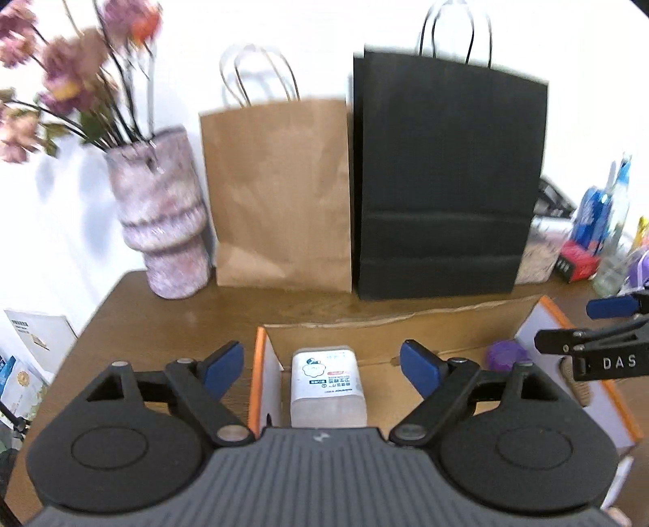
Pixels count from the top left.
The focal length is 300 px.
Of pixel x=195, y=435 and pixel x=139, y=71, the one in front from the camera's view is pixel x=195, y=435.
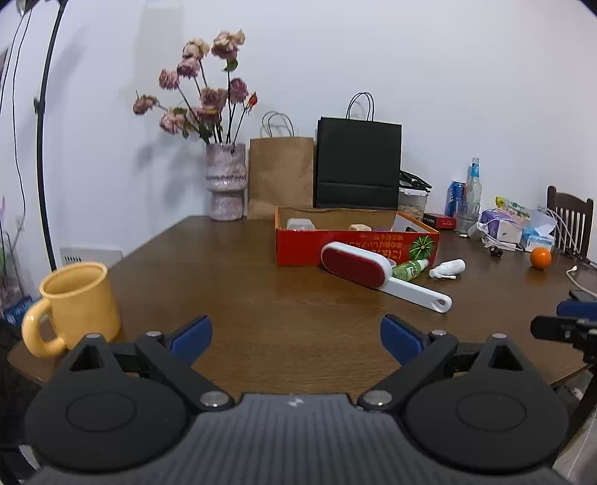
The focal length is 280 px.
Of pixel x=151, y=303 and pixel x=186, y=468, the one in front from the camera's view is pixel x=186, y=468.
